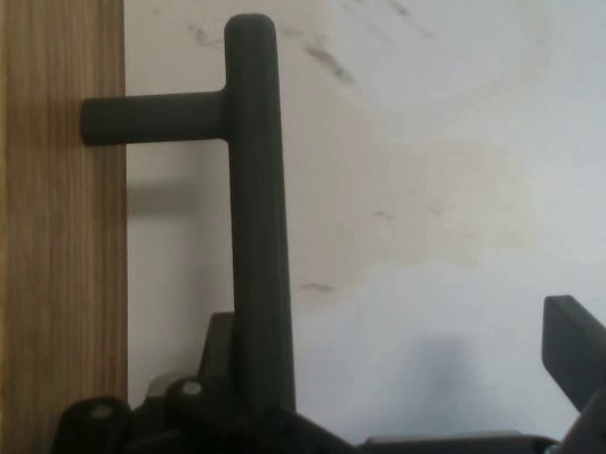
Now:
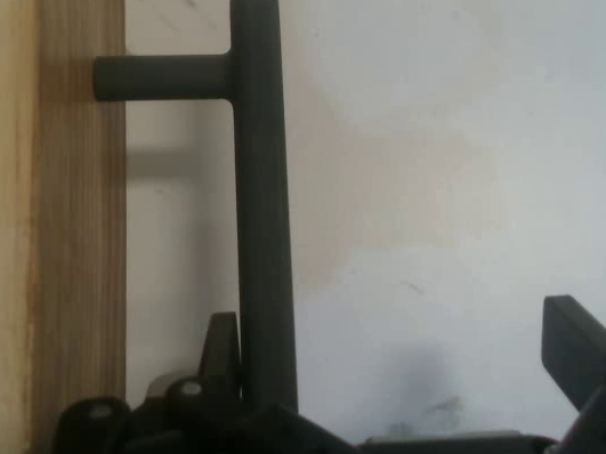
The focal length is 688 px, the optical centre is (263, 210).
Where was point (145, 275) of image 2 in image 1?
[371, 302]
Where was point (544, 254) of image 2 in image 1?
out of view
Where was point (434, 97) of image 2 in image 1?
out of view
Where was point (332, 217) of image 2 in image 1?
[571, 238]
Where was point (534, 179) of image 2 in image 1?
out of view
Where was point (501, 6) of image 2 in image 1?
out of view
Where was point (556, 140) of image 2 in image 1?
out of view
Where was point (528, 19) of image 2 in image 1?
out of view
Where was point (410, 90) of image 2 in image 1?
out of view
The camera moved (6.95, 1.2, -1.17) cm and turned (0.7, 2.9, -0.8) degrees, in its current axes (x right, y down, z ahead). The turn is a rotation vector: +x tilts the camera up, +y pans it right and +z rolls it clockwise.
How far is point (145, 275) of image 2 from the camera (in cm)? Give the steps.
Same point in image 1: (371, 302)
Lens distortion: small
With the camera's turn undone = (371, 302) rotated by (-0.7, -2.9, 0.8) degrees = (334, 311)
Disparity in x = 334 - 145 = 189 px
Pixels from centre = 334 - 263 = 71 px
Depth = (focal length × move right - pixels from centre × move ahead) / disparity = (688 × 6.95 - 71 × (-1.17)) / 189 = (4781.6 - (-83.07)) / 189 = 4864.67 / 189 = 25.7 cm
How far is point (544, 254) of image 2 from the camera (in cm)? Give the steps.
Same point in image 1: out of view, so can't triangulate
Depth ≈ 26.1 cm
